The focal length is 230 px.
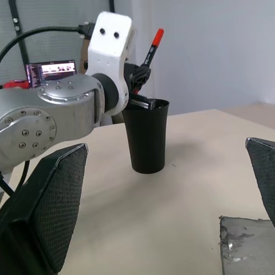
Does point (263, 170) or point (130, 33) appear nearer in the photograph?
point (263, 170)

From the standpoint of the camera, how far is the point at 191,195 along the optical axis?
0.31m

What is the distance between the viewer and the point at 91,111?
0.23m

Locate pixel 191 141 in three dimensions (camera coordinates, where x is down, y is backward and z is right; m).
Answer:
(0.009, -0.485, 0.115)

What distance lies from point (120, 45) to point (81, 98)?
0.07m

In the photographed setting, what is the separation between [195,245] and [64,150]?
201 mm

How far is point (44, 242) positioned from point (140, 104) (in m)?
0.27

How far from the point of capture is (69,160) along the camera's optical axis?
0.08m

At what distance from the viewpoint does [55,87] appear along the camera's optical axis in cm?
21.8

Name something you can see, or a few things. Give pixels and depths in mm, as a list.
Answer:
- black cup (148, 137): 350 mm

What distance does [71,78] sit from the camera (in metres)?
0.23

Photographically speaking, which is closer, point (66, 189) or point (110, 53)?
point (66, 189)

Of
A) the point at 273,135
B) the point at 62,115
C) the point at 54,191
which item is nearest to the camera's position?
the point at 54,191

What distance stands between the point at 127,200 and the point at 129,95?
145mm

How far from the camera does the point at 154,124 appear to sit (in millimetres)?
341

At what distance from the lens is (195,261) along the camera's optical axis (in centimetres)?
21.6

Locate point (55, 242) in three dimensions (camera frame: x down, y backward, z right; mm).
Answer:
(31, -68, -24)

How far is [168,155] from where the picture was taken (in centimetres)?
43.2
